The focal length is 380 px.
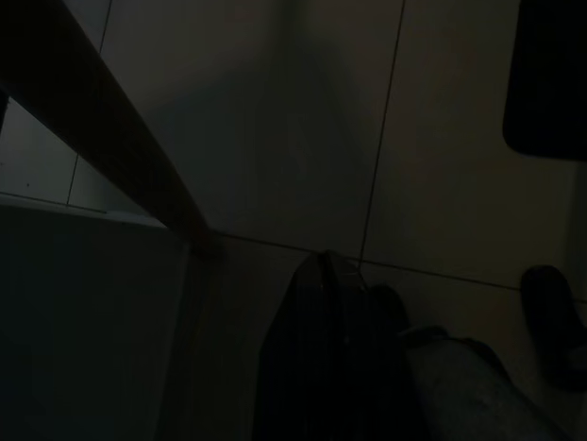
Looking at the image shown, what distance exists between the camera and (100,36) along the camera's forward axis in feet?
2.491

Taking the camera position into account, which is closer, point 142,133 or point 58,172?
point 142,133

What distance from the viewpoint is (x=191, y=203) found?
1.397 ft

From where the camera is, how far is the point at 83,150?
24.5 cm

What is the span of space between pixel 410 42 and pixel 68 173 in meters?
0.702

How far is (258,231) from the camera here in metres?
0.694

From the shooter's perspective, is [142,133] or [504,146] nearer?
[142,133]

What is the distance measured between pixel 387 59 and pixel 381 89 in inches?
2.25

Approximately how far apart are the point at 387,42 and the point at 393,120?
0.144 metres

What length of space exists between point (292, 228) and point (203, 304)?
0.704 feet

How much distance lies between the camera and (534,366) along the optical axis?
0.628 metres

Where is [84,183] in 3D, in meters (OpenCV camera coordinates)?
(-0.412, -0.073, 0.744)

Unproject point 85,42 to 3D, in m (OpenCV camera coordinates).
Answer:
(-0.110, -0.094, 0.199)

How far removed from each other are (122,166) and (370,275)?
0.485 m

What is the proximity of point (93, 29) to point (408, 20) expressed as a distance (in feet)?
2.027

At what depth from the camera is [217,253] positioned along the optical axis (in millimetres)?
698

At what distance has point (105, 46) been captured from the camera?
760 millimetres

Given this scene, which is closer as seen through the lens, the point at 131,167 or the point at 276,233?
the point at 131,167

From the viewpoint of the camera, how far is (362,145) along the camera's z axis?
678 millimetres

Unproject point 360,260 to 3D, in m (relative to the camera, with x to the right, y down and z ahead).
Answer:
(0.118, 0.069, 0.665)

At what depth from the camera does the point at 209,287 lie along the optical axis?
27.42 inches
